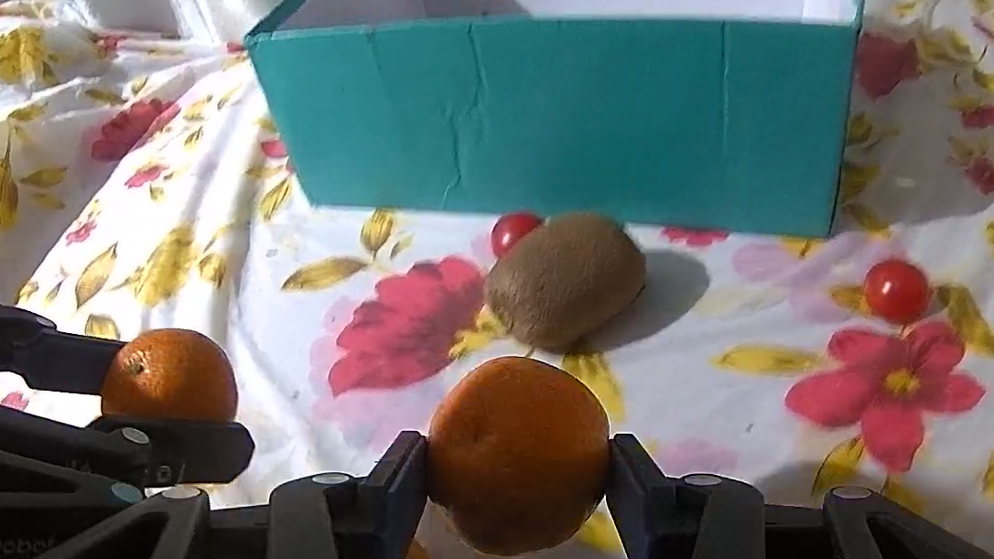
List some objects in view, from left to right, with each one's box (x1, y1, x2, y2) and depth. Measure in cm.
brown kiwi: [485, 212, 646, 352], 26.5 cm
red cherry tomato: [491, 211, 544, 259], 30.5 cm
red cherry tomato: [863, 259, 931, 325], 24.8 cm

